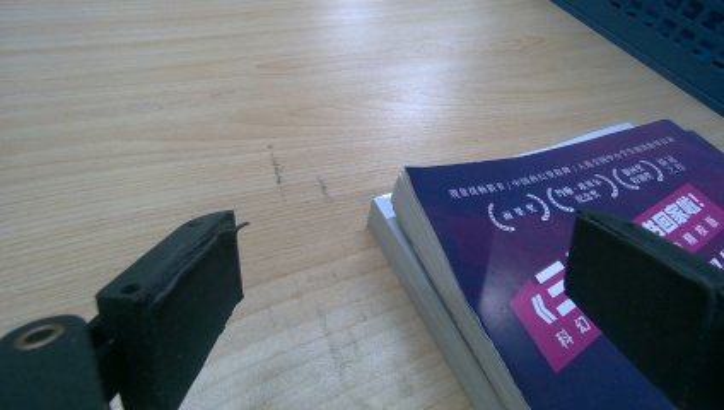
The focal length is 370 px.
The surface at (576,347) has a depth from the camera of 5 in.
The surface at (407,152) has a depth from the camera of 9 in.
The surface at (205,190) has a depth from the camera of 7 in.
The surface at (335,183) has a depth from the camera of 8 in.
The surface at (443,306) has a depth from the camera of 5 in.
